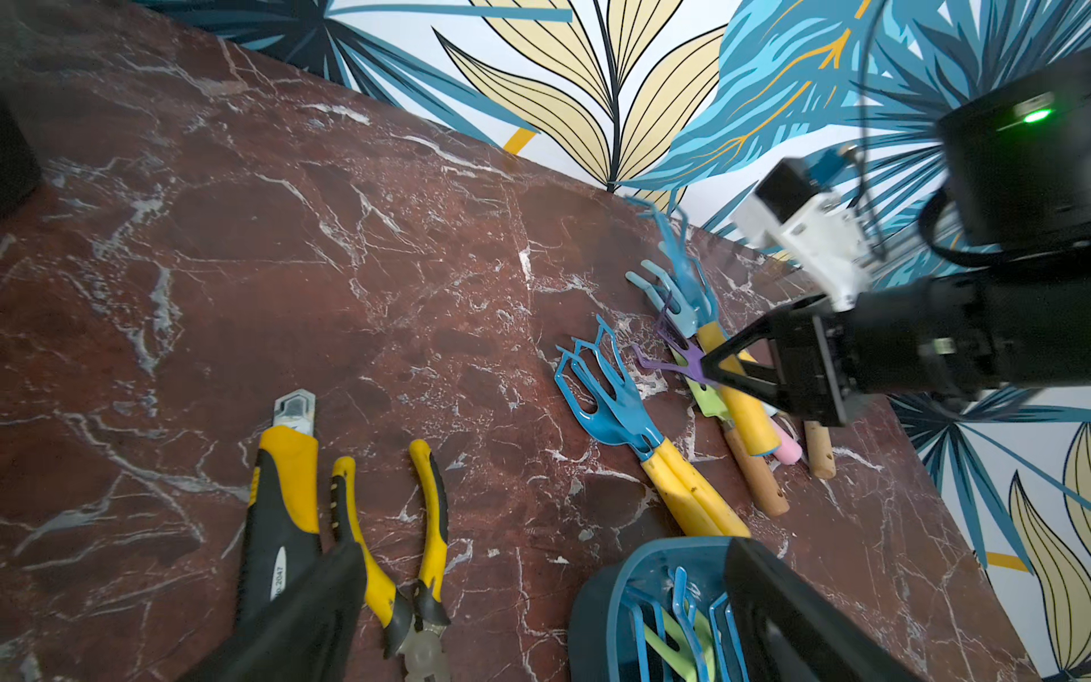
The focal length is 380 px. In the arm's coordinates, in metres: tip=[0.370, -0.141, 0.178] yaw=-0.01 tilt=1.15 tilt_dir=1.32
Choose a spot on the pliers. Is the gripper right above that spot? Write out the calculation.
Pliers: at (415, 621)
Where the gripper would land: (408, 596)
Offset right in the image ≈ 0.005 m
Offset up in the image ≈ -0.010 m
Image right, in the arm's axes = (cos(yaw), sin(yaw)) = (cos(-0.01), sin(-0.01)) = (1.000, -0.010)
Image up, in the arm's axes = (-sin(yaw), cos(yaw)) = (0.010, 1.000)
Move = offset right × image right + offset up × image up = 0.005 × (1.000, -0.010) + (-0.010) × (0.010, 1.000) = (0.005, -0.010) m
Goal = tip + move = (0.370, -0.141) + (0.005, -0.010) = (0.375, -0.151) m
Length of the move = √(0.005² + (-0.010)²) = 0.011 m
Lined up (within 0.02 m)? 0.011 < 0.02, so yes
